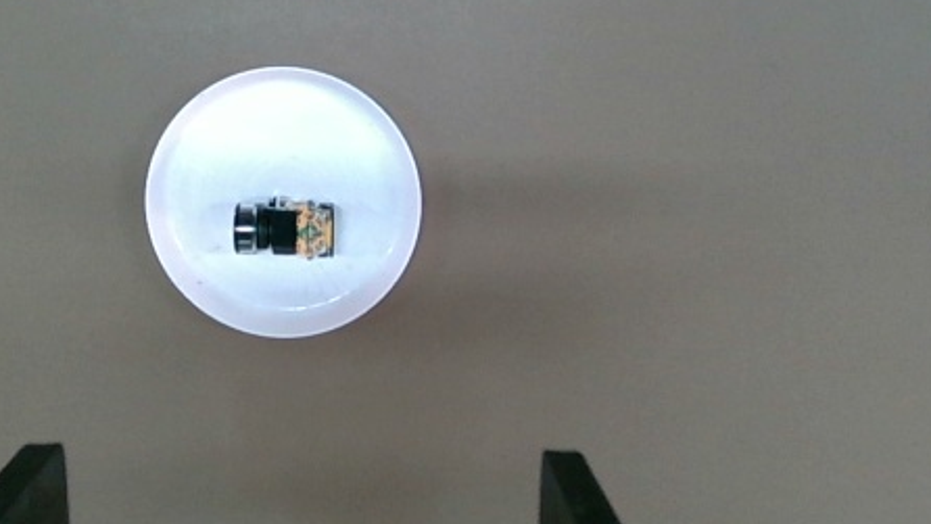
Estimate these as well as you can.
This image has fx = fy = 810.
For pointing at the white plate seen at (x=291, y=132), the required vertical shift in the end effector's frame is up.
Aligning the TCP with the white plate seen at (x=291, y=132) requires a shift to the left.
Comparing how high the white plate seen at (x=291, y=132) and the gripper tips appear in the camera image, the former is higher.
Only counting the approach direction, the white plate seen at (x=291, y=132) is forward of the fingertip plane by 0.392 m.
